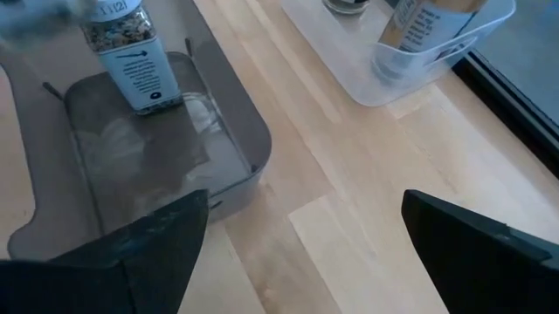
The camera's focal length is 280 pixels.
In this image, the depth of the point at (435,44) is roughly 24.0 centimeters.
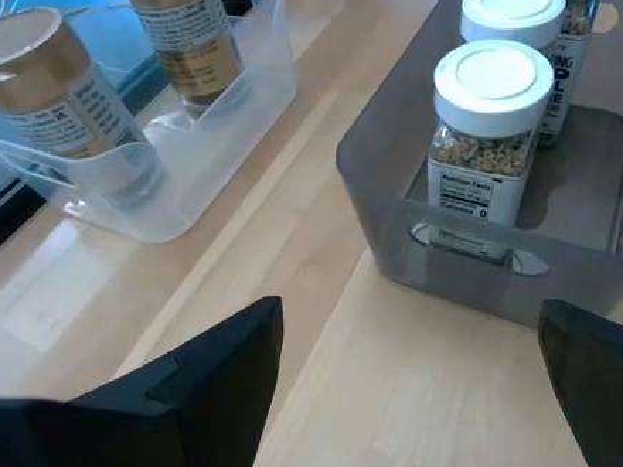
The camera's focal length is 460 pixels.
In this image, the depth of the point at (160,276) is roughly 28.8 centimeters.
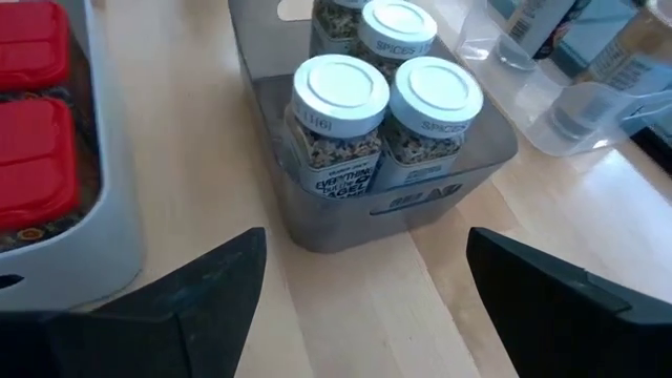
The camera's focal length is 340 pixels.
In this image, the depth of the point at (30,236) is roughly 14.3 centimeters.
